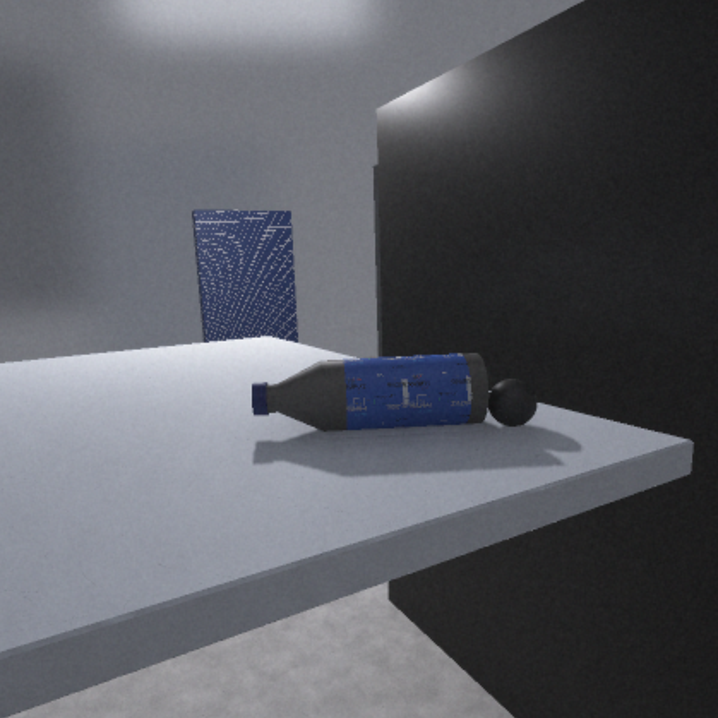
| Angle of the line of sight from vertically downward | 80° |
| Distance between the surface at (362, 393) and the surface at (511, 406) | 12.9 centimeters |
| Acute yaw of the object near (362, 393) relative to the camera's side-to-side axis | 5° |
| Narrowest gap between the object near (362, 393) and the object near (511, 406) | 0.5 centimeters |
